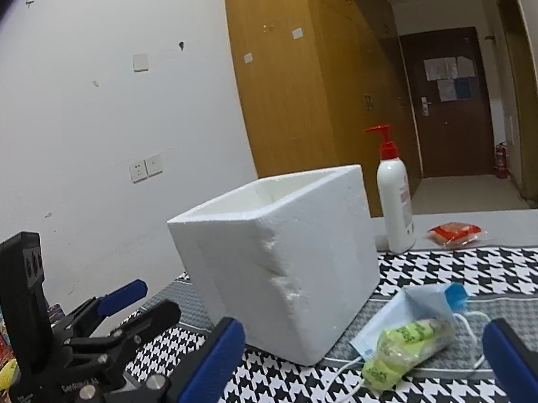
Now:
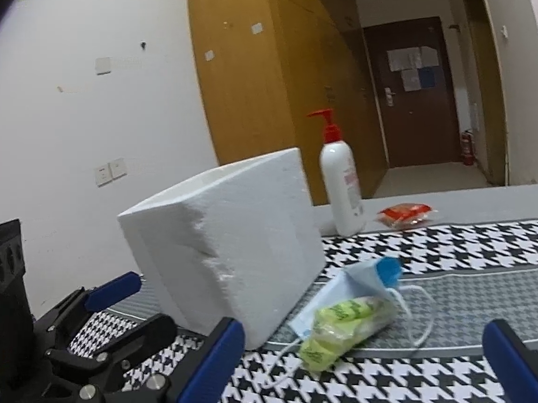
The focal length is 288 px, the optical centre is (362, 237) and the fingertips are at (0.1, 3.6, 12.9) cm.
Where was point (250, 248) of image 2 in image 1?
[316, 267]
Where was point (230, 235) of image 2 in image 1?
[299, 254]
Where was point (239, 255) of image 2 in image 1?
[306, 274]
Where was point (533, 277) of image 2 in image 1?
out of view
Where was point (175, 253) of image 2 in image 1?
[241, 269]
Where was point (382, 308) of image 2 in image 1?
[443, 330]
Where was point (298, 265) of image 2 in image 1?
[357, 283]
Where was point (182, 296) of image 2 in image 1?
[242, 310]
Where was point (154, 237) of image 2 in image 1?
[215, 250]
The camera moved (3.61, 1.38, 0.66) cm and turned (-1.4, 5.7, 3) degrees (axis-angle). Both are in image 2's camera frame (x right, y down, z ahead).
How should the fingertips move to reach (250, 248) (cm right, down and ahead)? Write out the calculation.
Same point in image 1: (316, 267)
Lens distortion: too large to triangulate
Depth by eye ~ 24.8 cm
Right of the camera ~ -10.3 cm
Down from the camera ~ 1.0 cm
From the fingertips = (right, down, depth) - fingertips = (-10.3, 1.0, 24.8) - (0.1, 3.6, 12.9) = (-10.4, -2.6, 11.9) cm
Between the fingers? no
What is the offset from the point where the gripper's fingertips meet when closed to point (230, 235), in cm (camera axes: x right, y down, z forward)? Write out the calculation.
Same point in image 1: (299, 254)
Lens distortion: too large to triangulate
Depth by eye ~ 22.6 cm
Right of the camera ~ -11.2 cm
Down from the camera ~ -0.2 cm
From the fingertips = (right, down, depth) - fingertips = (-11.2, -0.2, 22.6) - (0.1, 3.6, 12.9) = (-11.3, -3.8, 9.7) cm
Between the fingers? no
